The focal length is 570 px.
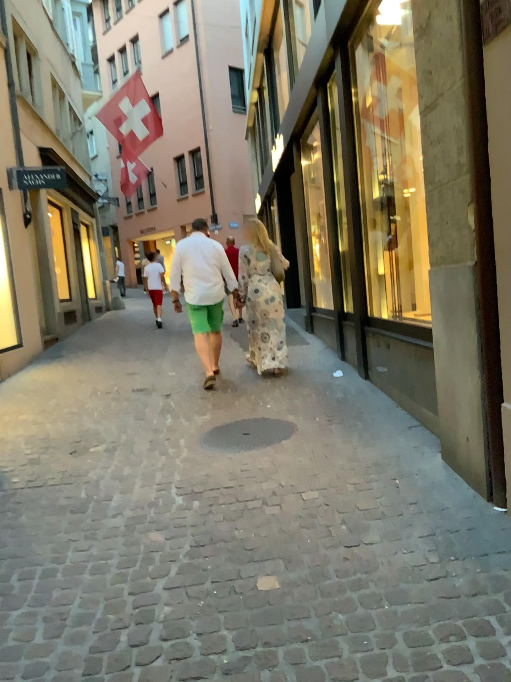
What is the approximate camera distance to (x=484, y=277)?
2.57 metres

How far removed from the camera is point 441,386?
2.95m

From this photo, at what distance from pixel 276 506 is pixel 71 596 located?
107cm

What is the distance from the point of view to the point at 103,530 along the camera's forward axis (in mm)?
2869

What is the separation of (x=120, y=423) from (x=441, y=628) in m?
3.31

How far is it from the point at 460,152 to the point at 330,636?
213 cm

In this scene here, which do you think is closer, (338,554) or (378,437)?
(338,554)

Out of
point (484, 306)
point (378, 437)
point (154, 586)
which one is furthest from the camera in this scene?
point (378, 437)

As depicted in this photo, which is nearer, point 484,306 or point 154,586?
point 154,586

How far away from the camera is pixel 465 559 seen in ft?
7.45

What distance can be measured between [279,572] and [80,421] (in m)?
3.00

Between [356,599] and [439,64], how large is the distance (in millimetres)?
2470

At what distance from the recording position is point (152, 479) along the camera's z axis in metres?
3.48

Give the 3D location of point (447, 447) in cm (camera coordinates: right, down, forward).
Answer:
(105, 62, 310)

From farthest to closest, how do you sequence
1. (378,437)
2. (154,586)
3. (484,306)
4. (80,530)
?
(378,437) > (80,530) > (484,306) > (154,586)

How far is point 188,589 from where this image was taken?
230 centimetres

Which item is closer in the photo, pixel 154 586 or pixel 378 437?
pixel 154 586

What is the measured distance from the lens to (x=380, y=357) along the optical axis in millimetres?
4992

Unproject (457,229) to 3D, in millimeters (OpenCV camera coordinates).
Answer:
(974, -499, 2725)

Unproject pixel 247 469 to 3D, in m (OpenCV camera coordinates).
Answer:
(-0.04, 0.83, 3.50)

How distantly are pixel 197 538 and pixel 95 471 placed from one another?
4.04 feet

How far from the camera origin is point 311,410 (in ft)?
14.9

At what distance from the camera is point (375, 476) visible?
124 inches
